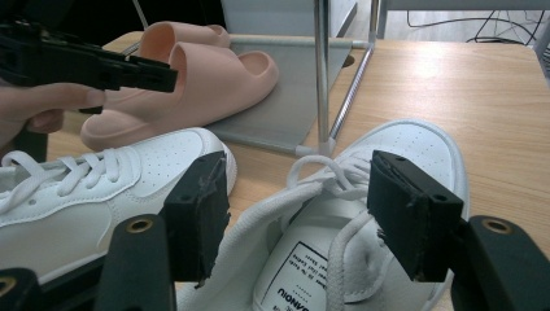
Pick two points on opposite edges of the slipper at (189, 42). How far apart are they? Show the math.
Real span ≈ 14.0 cm
Opposite edges: (142, 42), (228, 42)
Apparent span = 228 - 142 = 86 px
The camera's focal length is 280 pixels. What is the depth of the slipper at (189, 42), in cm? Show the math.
Distance = focal length · real span / apparent span = 280 · 14.0 / 86 = 45.6 cm
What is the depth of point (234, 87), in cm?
34.8
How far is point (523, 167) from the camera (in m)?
0.248
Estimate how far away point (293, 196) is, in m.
0.130
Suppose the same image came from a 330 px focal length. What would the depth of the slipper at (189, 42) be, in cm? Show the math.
Distance = focal length · real span / apparent span = 330 · 14.0 / 86 = 53.7 cm
